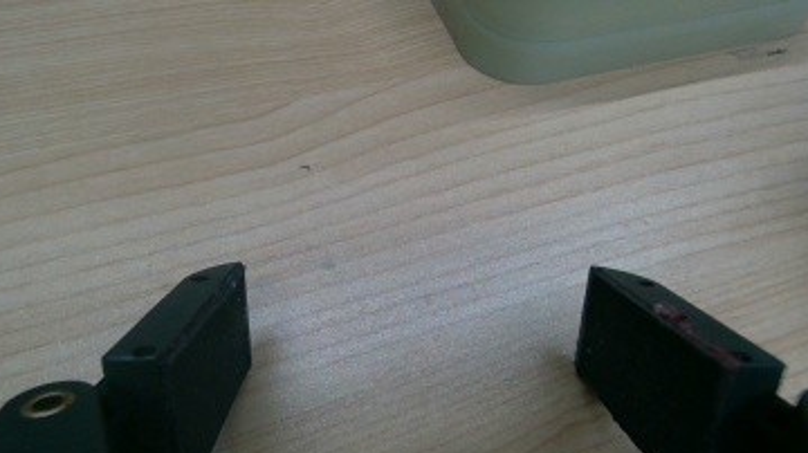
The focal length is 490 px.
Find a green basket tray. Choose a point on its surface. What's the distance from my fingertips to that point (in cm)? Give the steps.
Where the fingertips would meet: at (409, 301), depth ≈ 11.4 cm
Green basket tray: at (620, 34), depth ≈ 13.7 cm
Ahead = object depth - fingertip depth = 13.7 - 11.4 = 2.3 cm
Right of the fingertips ≈ 6.2 cm
Down from the fingertips ≈ -7.4 cm
Distance = sqrt(ahead^2 + right^2 + down^2) = sqrt(2.3^2 + 6.2^2 + (-7.4)^2) = 9.9 cm
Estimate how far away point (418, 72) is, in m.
0.149
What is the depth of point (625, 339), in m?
0.079
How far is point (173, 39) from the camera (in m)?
0.156
